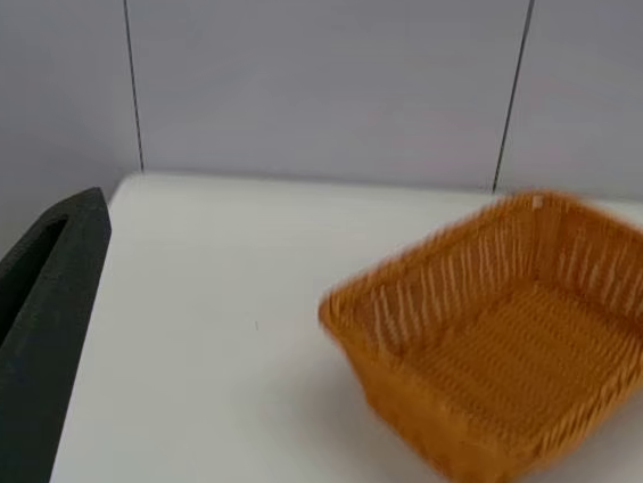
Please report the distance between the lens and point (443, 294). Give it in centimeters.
I'd estimate 59.8 centimeters.
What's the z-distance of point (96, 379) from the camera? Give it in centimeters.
Approximately 56.4 centimeters.
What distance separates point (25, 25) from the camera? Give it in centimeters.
The depth is 73.3 centimeters.
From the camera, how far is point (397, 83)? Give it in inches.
Maybe 29.7 inches.
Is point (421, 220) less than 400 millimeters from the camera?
No.
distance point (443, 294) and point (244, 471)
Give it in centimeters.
Around 21.3 centimeters, point to point.
